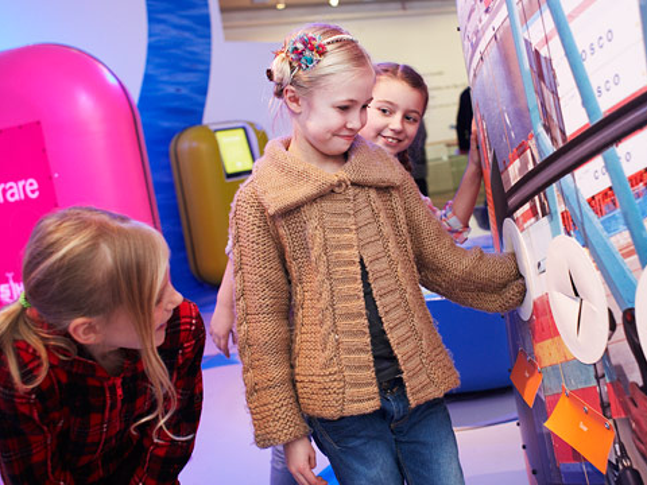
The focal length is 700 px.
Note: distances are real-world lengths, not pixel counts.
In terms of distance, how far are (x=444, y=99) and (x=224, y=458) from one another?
693cm

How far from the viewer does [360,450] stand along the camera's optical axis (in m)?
1.24

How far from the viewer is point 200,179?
519 cm

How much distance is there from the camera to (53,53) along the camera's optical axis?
302 centimetres

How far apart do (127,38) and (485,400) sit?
3.67 metres

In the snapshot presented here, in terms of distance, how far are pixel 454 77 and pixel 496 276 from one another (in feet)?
25.7

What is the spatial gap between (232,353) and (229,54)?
273 cm

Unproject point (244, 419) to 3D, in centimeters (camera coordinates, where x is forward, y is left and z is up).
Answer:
(294, 33, -74)

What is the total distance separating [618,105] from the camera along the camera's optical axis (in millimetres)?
769

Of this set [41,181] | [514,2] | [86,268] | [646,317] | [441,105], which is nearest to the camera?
[646,317]

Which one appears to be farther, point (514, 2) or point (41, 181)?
point (41, 181)

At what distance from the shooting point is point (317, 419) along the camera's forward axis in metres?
1.28

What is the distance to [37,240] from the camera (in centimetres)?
123

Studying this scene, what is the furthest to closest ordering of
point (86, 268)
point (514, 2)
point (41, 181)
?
point (41, 181) → point (86, 268) → point (514, 2)

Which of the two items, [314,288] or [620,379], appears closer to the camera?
[620,379]

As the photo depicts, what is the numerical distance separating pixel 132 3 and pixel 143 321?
4335 millimetres

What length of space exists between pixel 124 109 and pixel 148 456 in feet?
6.64

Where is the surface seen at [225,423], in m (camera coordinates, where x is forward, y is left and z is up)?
(2.90, 0.40, -0.74)

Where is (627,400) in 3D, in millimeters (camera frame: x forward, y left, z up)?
(877, -386, -201)

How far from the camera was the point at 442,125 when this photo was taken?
876 centimetres

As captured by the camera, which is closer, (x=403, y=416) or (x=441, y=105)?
(x=403, y=416)

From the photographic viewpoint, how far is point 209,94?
566cm

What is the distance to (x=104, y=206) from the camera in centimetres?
297
